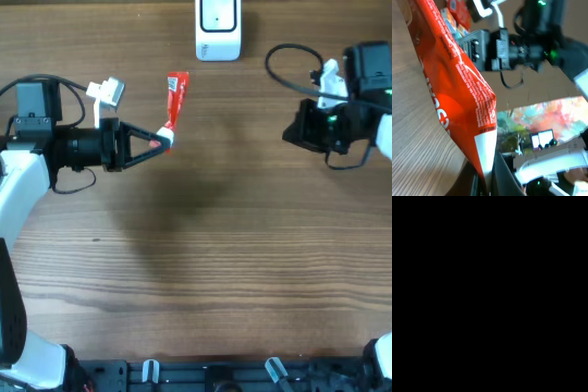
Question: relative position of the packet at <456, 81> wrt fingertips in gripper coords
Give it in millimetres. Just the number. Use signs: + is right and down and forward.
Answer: (-13, -43, +7)

